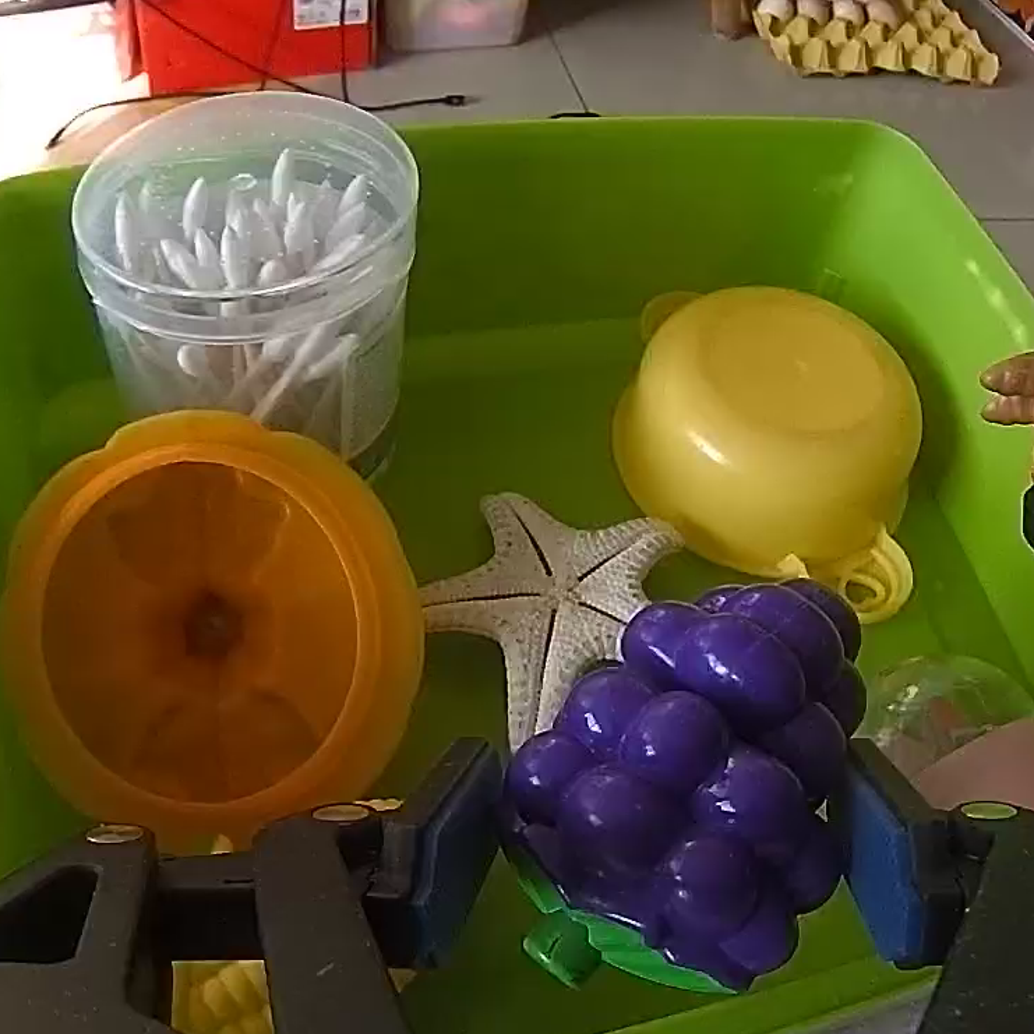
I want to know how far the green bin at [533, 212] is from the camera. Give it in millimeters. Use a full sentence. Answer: The green bin at [533, 212] lies at roughly 253 millimeters from the camera.
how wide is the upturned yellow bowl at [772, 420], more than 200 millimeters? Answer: no
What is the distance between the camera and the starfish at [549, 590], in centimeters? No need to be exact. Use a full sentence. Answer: The starfish at [549, 590] has a depth from the camera of 21 centimeters.
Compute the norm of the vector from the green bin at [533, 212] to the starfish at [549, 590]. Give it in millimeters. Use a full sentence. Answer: The starfish at [549, 590] lies at a distance from the green bin at [533, 212] of about 100 millimeters.
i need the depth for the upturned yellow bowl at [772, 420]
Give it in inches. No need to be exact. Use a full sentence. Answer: The estimated depth of the upturned yellow bowl at [772, 420] from the camera is 9 inches.
